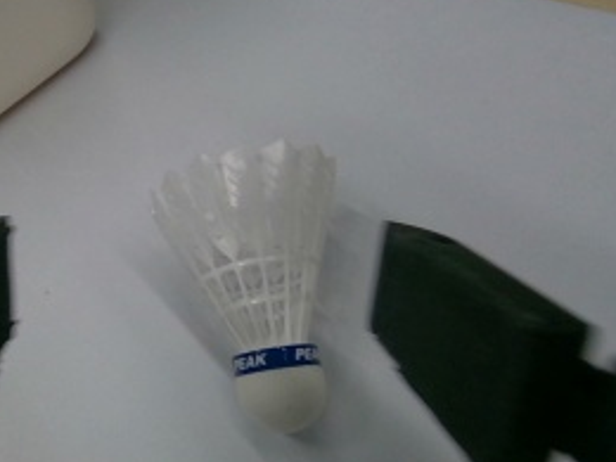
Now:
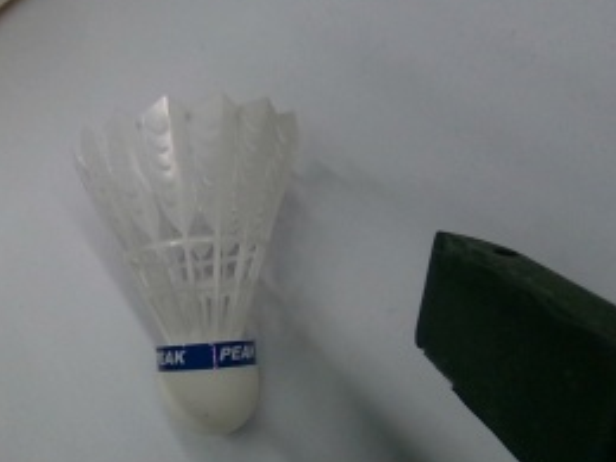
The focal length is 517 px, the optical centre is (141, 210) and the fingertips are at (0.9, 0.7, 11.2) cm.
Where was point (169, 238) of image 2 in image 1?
[246, 258]
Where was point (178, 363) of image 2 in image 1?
[260, 365]
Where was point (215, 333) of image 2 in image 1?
[288, 338]
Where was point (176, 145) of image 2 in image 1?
[250, 181]
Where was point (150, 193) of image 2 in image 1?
[229, 221]
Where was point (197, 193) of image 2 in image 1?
[270, 219]
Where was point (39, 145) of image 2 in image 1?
[87, 202]
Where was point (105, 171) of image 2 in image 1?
[189, 206]
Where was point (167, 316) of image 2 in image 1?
[243, 328]
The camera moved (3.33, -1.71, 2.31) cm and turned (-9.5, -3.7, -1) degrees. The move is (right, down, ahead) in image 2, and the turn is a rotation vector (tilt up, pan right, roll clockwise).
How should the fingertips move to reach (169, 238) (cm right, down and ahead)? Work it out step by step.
Same point in image 1: (246, 258)
Lens distortion: small
Corrected for the turn = (246, 258) rotated by (9.5, 3.7, 1) degrees = (281, 174)
Parallax in x = 281 - 169 = 112 px
Pixels from centre = 281 - 141 = 140 px
Depth = (focal length × move right - pixels from centre × move ahead) / parallax = (517 × 3.33 - 140 × 2.31) / 112 = (1721.61 - 323.4) / 112 = 1398.21 / 112 = 12.5 cm
Right of the camera = (x - centre x) × depth / focal length = (169 - 141) × 12.5 / 517 = 0.7 cm
Down from the camera = (y - centre y) × depth / focal length = (238 - 210) × 12.5 / 517 = 0.7 cm
From the fingertips = (right, down, depth) - fingertips = (0.7, 0.7, 12.5) - (0.9, 0.7, 11.2) = (-0.2, 0.0, 1.3) cm
Would the fingertips close on that exact spot? maybe
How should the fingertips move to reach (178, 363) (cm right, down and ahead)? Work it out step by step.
Same point in image 1: (260, 365)
Lens distortion: small
Corrected for the turn = (260, 365) rotated by (9.5, 3.7, 1) degrees = (289, 279)
Parallax in x = 289 - 178 = 111 px
Pixels from centre = 289 - 141 = 148 px
Depth = (focal length × move right - pixels from centre × move ahead) / parallax = (517 × 3.33 - 148 × 2.31) / 111 = (1721.61 - 341.88) / 111 = 1379.73 / 111 = 12.4 cm
Right of the camera = (x - centre x) × depth / focal length = (178 - 141) × 12.4 / 517 = 0.9 cm
Down from the camera = (y - centre y) × depth / focal length = (363 - 210) × 12.4 / 517 = 3.7 cm
From the fingertips = (right, down, depth) - fingertips = (0.9, 3.7, 12.4) - (0.9, 0.7, 11.2) = (0.0, 3.0, 1.2) cm
Would the fingertips close on that exact spot? no
